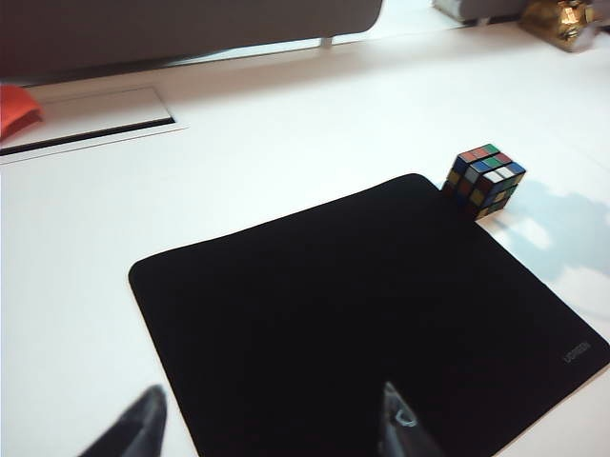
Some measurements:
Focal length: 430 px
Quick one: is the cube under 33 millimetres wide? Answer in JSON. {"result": false}
